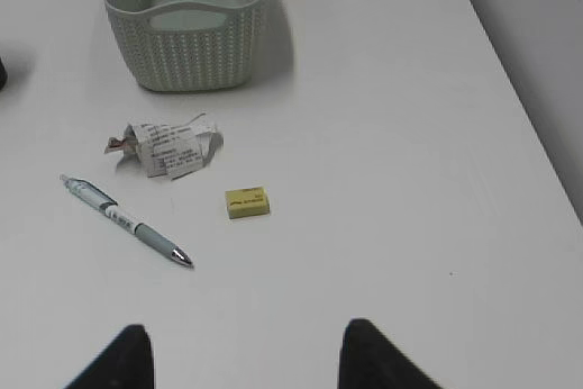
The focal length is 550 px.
Question: How far would the fingers have to move in a straight line to touch the pen? A rough figure will do. Tell me briefly.
Answer: roughly 331mm

Question: Straight-line distance, gripper fingertips to the basket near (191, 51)? A rough figure will do. Tell me briefly.
Answer: Distance is 426mm.

Question: Which side of the fingers is the waste paper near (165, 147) on, and how far over? A rough figure will do. Tell me briefly.
Answer: It comes to 61mm to the left.

Question: Along the approach direction, how far must the gripper still advance to reach the eraser? A rough figure will do. Tell me briefly.
Answer: Roughly 314mm ahead of the tips.

